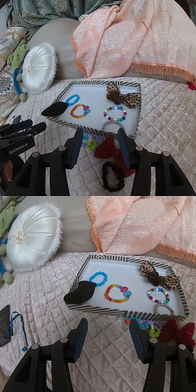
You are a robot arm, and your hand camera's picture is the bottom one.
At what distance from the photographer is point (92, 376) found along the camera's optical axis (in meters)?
0.156

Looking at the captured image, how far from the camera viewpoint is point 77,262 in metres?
0.420

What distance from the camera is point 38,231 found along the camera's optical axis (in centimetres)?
33.3

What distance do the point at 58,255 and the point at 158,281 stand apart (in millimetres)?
499

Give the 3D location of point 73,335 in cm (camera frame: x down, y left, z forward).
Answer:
(3.7, 2.3, 8.5)

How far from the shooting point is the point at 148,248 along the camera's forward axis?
0.391 metres

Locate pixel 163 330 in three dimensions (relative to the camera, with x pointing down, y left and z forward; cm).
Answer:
(8.5, -15.0, 19.1)

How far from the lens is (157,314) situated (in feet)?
0.653

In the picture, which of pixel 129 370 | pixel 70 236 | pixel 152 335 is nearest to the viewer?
pixel 129 370

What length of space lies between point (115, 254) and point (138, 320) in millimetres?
345

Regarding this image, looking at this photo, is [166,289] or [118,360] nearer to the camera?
[118,360]

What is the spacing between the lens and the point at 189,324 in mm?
162

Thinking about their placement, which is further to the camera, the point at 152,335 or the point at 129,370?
the point at 152,335

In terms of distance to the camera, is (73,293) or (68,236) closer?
(73,293)

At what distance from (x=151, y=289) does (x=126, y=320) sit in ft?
0.434

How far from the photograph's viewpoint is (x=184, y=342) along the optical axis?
15.3 cm

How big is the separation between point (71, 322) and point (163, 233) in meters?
0.481

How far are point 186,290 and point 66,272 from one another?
0.471 m

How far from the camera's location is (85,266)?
353mm

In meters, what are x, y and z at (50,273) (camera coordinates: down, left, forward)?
(-0.085, 0.199, 0.389)

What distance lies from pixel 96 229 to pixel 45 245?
0.232 m

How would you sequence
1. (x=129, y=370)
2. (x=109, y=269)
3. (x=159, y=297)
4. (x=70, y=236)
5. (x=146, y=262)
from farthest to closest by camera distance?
1. (x=70, y=236)
2. (x=109, y=269)
3. (x=146, y=262)
4. (x=159, y=297)
5. (x=129, y=370)

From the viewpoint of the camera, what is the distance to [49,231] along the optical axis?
35.0 centimetres
